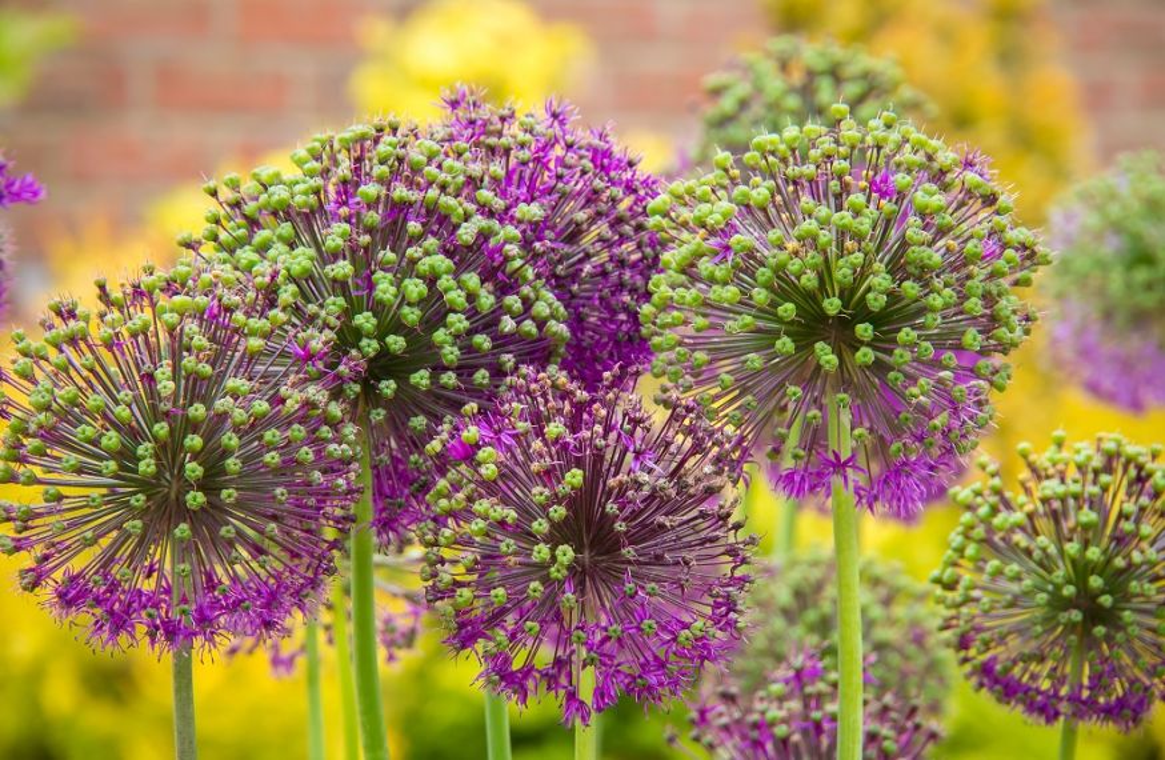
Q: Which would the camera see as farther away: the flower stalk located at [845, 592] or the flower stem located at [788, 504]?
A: The flower stem.
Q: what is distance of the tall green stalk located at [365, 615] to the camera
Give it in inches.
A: 21.5 inches.
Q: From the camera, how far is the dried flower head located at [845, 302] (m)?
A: 0.526 meters.
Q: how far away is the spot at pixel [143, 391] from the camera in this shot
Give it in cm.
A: 50.8 centimeters.
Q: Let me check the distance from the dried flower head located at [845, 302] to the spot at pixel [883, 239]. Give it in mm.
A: 17 millimeters.
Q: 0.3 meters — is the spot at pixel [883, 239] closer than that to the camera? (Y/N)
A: N.
